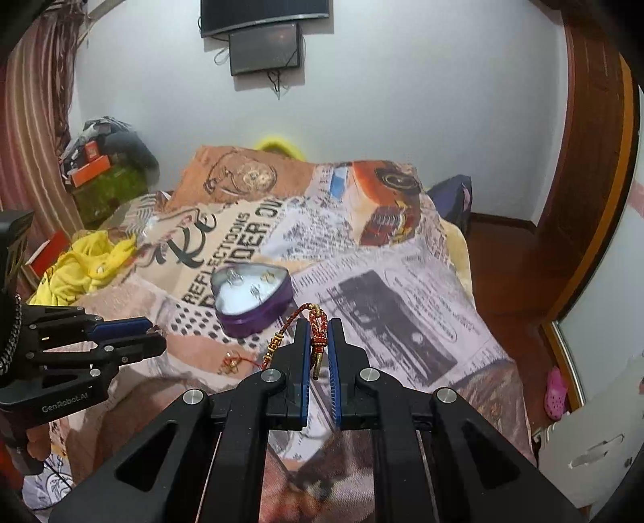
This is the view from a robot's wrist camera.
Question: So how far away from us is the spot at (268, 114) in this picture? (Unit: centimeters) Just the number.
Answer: 125.2

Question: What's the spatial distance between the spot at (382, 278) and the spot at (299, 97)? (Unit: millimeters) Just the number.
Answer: 1313

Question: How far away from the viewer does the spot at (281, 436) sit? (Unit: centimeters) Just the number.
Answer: 16.7

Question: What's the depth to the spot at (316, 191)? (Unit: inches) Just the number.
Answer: 26.4

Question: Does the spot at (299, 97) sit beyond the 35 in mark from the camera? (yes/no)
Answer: yes

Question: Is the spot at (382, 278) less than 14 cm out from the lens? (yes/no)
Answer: no

